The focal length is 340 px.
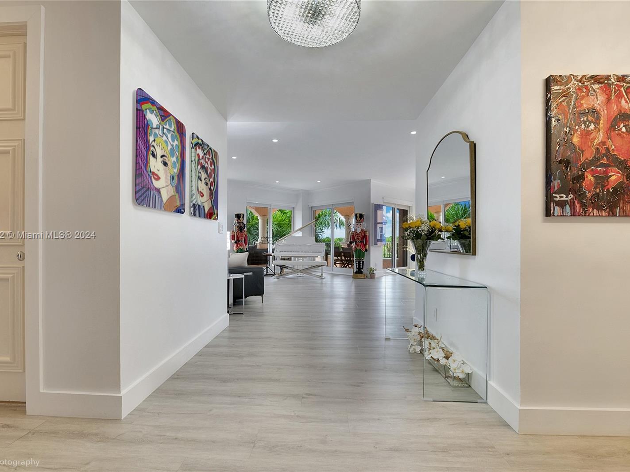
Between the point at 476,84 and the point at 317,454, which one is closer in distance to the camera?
the point at 317,454

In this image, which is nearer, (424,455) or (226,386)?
(424,455)

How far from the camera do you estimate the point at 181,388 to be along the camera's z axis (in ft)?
7.65

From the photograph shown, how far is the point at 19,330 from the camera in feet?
6.72

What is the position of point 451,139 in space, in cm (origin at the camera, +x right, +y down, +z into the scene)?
(111, -79, 280)

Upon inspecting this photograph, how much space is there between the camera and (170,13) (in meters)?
2.12

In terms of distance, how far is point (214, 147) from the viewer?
3.58 metres

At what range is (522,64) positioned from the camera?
74.0 inches

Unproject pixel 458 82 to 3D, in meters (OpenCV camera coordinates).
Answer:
(1.14, -1.22, 2.75)

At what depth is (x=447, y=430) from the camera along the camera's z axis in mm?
1873

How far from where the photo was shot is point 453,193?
9.11 ft

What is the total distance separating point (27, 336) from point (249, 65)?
2.41 metres

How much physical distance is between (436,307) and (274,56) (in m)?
2.50

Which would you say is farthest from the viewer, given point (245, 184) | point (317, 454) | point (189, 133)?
point (245, 184)

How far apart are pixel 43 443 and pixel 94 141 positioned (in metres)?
1.61

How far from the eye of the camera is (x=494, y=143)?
2162 millimetres

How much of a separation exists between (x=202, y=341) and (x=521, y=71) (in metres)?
3.15

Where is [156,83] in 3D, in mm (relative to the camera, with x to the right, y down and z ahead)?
(-1101, -1054, 2335)

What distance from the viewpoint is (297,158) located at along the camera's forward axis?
7169 mm

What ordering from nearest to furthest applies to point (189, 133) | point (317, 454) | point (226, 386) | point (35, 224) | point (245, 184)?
point (317, 454), point (35, 224), point (226, 386), point (189, 133), point (245, 184)

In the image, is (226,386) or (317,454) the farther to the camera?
(226,386)

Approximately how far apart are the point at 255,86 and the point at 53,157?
69.0 inches

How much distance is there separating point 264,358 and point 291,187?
28.2 ft
